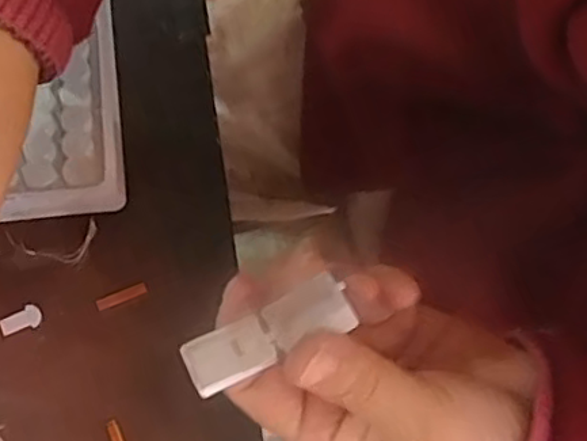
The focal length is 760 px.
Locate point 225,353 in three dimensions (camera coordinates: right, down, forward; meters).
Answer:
(-0.022, 0.043, 0.244)

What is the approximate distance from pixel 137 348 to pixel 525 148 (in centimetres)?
22.0

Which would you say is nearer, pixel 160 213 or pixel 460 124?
pixel 160 213

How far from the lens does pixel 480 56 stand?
0.399 meters

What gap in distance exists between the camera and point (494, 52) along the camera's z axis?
398 mm

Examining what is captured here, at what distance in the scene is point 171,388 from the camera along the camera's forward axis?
30.9 centimetres

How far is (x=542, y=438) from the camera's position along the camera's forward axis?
263 mm

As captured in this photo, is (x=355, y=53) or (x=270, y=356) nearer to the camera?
(x=270, y=356)

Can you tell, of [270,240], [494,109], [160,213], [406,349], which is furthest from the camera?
[270,240]

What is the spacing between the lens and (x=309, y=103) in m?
0.444

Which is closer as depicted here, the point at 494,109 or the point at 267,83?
the point at 494,109

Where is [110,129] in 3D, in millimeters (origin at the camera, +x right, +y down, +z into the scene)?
(-77, -38, 316)

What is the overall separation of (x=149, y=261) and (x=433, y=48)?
0.616ft

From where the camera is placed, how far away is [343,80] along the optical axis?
42.9cm

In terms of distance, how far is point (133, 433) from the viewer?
11.90 inches

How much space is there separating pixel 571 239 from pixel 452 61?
4.20 inches

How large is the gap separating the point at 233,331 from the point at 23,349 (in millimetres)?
111

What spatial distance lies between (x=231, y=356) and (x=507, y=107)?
0.739 ft

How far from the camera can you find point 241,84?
0.481 metres

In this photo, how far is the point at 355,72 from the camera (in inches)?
16.69

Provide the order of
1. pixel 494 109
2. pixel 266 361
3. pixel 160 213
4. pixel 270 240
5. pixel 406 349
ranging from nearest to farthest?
1. pixel 266 361
2. pixel 406 349
3. pixel 160 213
4. pixel 494 109
5. pixel 270 240

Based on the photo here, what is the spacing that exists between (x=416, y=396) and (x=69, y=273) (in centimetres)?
15.5

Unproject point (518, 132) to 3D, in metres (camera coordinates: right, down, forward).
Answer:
(0.112, -0.044, 0.401)
